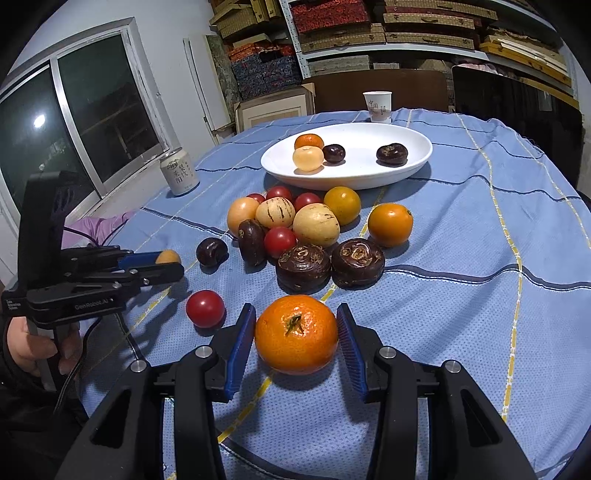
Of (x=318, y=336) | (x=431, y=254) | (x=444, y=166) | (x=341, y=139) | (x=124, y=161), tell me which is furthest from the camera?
(x=124, y=161)

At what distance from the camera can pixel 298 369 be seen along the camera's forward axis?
0.103 metres

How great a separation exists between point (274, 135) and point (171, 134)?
43.23 inches

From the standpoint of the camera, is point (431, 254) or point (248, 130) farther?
point (248, 130)

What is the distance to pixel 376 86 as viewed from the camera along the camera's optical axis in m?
1.010

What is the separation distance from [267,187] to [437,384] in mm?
316

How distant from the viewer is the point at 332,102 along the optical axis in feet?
3.909

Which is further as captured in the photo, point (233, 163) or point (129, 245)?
point (233, 163)

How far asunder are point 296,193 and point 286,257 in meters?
0.140

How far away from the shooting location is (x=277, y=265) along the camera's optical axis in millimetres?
178

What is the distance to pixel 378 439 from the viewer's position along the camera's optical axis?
44 mm

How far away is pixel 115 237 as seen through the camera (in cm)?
36.9

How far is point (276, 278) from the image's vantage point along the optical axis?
193 millimetres

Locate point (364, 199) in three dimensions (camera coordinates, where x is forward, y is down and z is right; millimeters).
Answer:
(247, -60, 77)

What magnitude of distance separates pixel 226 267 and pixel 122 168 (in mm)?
1371

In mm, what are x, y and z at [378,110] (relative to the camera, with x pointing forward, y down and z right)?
(450, -344, 198)

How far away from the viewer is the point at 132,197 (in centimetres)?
107.4

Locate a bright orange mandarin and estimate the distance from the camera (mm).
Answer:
(296, 334), 104 mm
